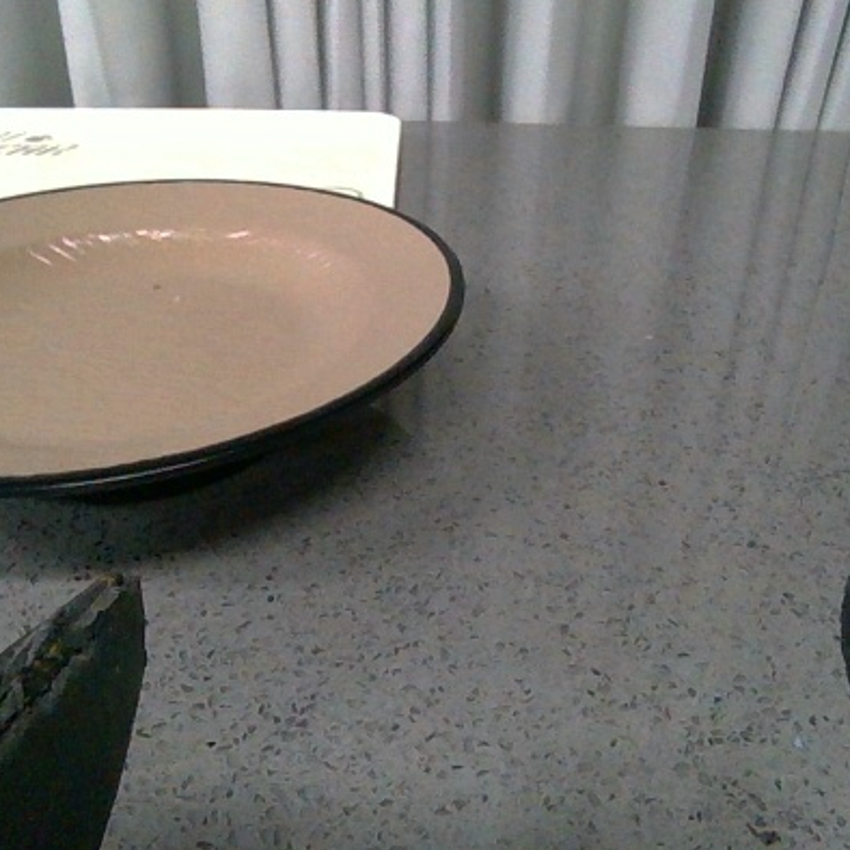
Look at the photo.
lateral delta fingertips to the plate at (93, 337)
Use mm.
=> 120 millimeters left
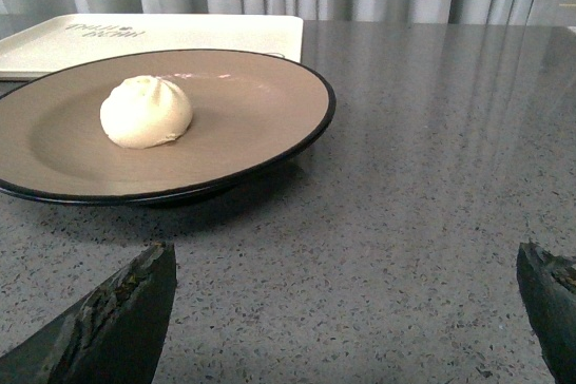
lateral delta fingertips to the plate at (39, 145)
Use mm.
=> 170 millimeters left
